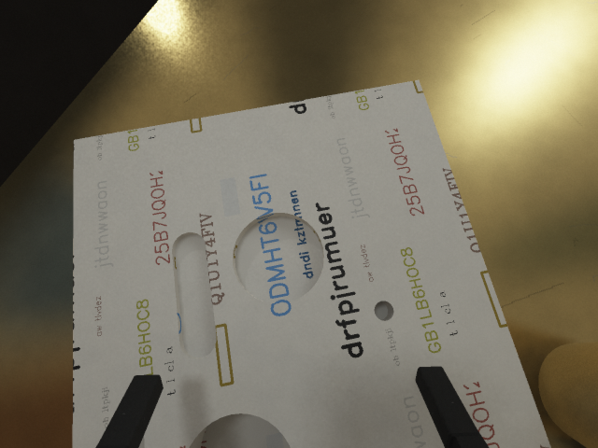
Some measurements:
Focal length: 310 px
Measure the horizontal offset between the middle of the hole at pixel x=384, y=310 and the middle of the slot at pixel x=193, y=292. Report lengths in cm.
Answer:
9 centimeters
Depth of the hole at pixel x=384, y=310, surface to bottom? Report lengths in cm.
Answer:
1 centimeter
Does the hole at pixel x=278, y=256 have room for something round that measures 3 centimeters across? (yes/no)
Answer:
yes
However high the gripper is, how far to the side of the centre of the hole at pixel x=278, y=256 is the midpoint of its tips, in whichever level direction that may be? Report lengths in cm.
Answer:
5 centimeters
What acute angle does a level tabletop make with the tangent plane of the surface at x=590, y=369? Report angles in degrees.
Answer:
82°
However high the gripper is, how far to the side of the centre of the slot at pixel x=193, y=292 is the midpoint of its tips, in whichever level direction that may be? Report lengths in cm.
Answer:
5 centimeters
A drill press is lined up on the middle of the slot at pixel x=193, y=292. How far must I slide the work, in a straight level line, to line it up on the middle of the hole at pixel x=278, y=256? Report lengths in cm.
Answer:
4 centimeters
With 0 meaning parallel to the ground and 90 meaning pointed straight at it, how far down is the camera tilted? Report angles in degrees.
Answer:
74°
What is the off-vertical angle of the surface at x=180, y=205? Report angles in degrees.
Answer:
90°
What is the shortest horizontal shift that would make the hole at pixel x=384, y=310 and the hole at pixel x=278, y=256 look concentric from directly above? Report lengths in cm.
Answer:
5 centimeters
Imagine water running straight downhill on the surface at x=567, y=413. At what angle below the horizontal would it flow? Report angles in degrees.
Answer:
81°
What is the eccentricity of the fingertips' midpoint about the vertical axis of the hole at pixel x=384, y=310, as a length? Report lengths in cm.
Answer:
5 centimeters
